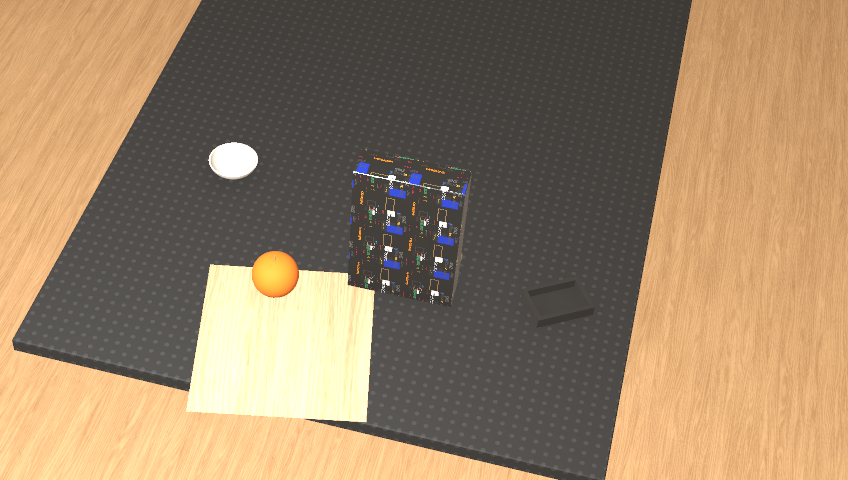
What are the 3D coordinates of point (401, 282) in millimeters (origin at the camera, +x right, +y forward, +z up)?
(-38, 2470, -72)

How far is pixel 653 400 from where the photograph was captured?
3.26 meters

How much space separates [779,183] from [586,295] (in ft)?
4.67

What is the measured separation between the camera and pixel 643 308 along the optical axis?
3.44m

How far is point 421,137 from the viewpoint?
9.083ft

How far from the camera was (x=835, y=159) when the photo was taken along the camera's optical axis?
383.0 centimetres

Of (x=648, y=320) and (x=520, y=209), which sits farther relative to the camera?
(x=648, y=320)

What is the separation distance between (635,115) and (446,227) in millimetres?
667

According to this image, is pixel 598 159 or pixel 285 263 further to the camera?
pixel 598 159

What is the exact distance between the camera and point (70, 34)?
3955mm

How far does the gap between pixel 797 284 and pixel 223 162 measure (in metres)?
1.54

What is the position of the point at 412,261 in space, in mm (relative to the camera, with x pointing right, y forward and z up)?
(-19, 2426, -36)

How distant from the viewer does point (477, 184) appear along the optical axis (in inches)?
106.07

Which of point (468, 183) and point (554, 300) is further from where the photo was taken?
point (554, 300)

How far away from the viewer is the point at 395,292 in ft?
8.18

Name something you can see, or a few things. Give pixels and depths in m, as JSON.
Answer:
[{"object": "box", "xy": [407, 226], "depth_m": 2.368}]

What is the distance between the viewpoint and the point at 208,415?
3147 mm

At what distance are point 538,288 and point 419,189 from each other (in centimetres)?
33.2
